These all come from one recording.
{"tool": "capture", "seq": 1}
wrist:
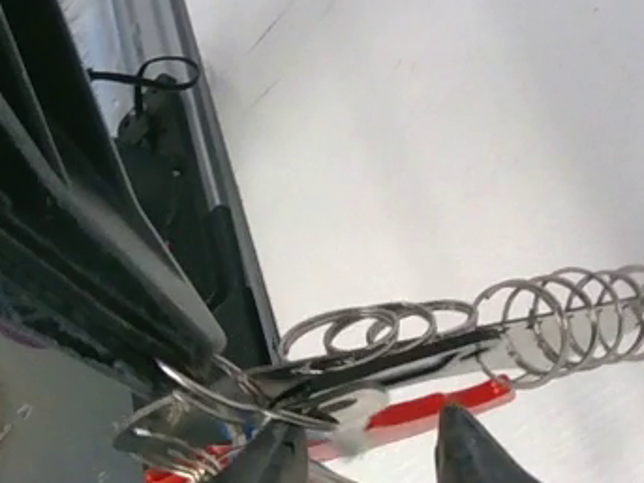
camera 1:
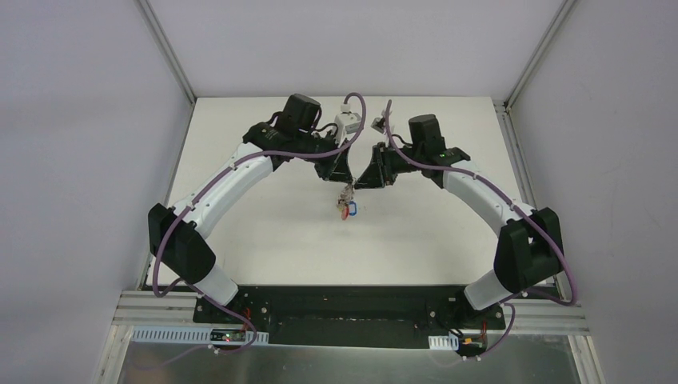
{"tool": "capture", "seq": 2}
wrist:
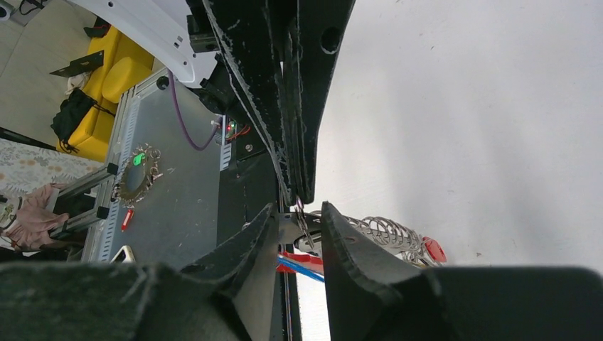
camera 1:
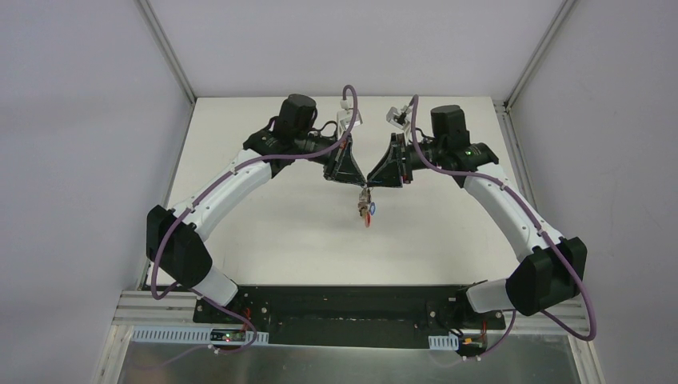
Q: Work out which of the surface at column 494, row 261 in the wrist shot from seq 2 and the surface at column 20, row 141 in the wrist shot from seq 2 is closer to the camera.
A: the surface at column 494, row 261 in the wrist shot from seq 2
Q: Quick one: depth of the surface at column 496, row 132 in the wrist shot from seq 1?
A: approx. 39.3 cm
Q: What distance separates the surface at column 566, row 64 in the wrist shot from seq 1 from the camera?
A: approx. 37.4 cm
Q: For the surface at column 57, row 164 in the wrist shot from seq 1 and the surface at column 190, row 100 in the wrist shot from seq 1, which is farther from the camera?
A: the surface at column 190, row 100 in the wrist shot from seq 1
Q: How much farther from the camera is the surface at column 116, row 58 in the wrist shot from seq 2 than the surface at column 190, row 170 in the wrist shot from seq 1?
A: 194.3 cm
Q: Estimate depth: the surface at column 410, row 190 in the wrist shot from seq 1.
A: approx. 42.5 cm
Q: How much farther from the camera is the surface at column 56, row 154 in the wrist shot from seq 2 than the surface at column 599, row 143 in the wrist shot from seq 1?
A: 189.6 cm
